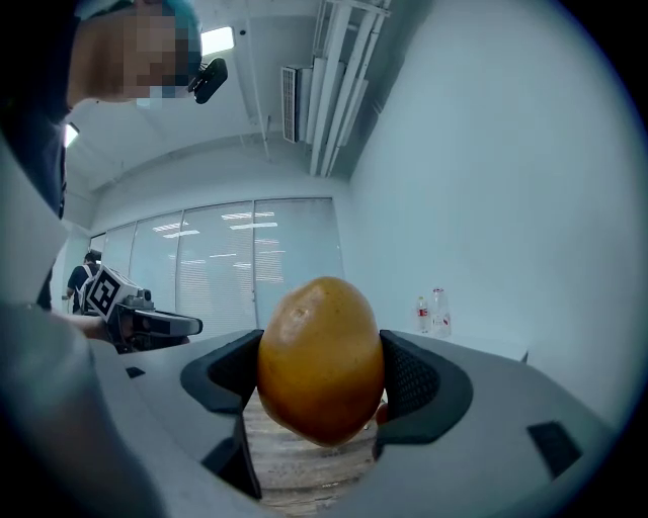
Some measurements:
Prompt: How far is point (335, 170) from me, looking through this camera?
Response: 2.28 m

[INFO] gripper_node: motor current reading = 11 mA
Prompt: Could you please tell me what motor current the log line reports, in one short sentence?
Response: The log reports a motor current of 11 mA.

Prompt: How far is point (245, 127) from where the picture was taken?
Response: 1.73 m

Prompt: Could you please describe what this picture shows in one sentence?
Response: A fisheye view from a gripper shows its dark-tipped jaws around a rounded orange-yellow object in a white-walled room, with a person leaning in at the upper left and another person in the background.

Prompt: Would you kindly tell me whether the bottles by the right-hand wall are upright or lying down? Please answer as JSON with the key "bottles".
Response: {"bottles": "upright"}

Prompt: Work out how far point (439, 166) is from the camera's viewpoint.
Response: 0.71 m

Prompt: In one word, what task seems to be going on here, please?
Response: Grasping

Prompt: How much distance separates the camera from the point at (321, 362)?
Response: 0.06 m

